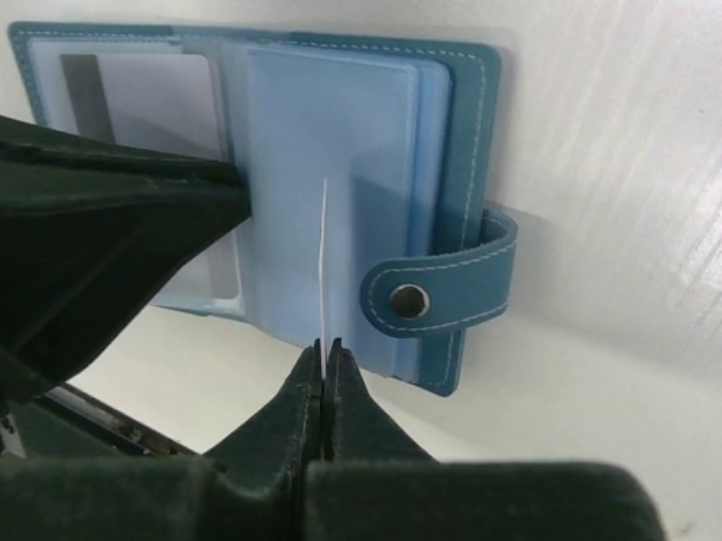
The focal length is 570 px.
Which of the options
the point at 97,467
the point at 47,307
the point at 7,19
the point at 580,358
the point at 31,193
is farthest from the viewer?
the point at 7,19

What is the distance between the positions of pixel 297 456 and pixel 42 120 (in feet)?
0.567

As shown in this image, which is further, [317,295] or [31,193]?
[317,295]

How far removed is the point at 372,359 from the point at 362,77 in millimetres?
85

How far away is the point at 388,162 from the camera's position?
0.154 meters

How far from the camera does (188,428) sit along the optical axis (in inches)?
10.43

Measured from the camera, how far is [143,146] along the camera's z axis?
0.620 feet

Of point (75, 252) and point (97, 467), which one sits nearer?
point (97, 467)

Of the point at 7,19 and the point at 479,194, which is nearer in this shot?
the point at 479,194

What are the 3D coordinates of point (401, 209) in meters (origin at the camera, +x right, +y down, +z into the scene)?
(0.011, -0.017, 0.157)

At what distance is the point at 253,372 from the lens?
23.0 cm

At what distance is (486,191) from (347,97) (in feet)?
0.152

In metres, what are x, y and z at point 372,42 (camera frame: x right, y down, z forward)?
(0.003, -0.061, 0.154)

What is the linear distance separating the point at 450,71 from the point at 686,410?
0.118 m

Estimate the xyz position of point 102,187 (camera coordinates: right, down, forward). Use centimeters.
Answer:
(-6.6, -2.1, 14.3)

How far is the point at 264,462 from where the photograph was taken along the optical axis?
77 mm

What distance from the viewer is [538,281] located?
0.166 m

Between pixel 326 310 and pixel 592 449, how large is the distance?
0.320ft

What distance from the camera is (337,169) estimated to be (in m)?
0.162

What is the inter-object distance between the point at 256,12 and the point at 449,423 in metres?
0.148

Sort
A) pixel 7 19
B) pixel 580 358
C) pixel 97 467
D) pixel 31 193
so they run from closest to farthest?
pixel 97 467
pixel 31 193
pixel 580 358
pixel 7 19

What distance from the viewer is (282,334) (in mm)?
200

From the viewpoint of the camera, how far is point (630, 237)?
0.151 m
